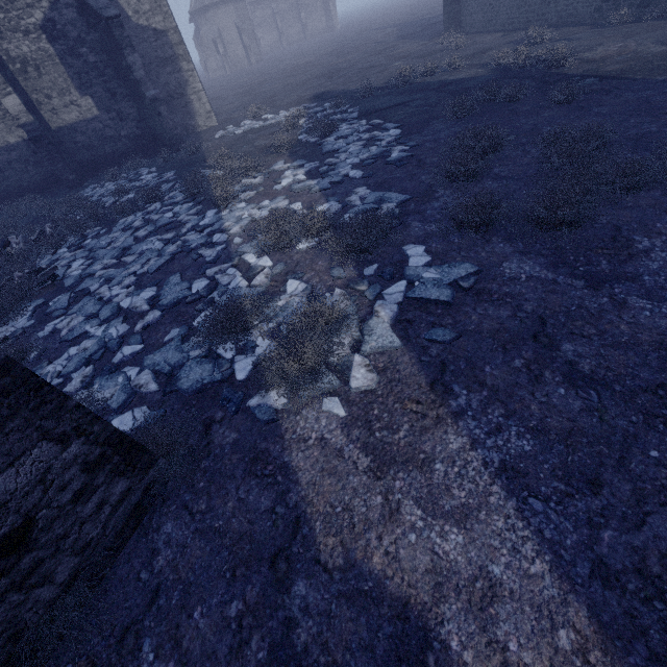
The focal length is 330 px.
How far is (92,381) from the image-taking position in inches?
195

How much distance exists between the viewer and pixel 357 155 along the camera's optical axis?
8.92 meters

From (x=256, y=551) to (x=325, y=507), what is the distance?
2.17 feet

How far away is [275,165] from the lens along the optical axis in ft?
33.3

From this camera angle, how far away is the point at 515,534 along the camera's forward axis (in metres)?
2.45

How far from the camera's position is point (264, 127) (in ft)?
49.2

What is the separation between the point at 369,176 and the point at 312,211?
7.41 ft

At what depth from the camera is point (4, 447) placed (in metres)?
2.22

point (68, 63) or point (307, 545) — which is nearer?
point (307, 545)

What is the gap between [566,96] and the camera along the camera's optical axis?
787cm

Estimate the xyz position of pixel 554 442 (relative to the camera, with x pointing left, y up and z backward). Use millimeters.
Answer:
(-1873, -921, -2820)

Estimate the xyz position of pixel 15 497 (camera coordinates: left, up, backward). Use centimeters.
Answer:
(219, -113, -229)

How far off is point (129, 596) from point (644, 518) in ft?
13.1

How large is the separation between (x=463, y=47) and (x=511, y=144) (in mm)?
14504

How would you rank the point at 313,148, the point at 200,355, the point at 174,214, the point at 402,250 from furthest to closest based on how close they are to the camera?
the point at 313,148, the point at 174,214, the point at 402,250, the point at 200,355

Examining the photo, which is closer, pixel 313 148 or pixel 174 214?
pixel 174 214

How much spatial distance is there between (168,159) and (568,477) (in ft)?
57.1

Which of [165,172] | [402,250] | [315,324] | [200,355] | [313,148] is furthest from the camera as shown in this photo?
[165,172]

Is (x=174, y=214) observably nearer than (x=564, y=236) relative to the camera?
No

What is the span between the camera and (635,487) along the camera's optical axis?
247 centimetres

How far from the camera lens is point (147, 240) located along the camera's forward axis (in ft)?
27.2

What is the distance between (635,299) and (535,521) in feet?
9.12

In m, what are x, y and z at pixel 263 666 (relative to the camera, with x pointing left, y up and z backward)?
(0.48, -2.27, -2.27)
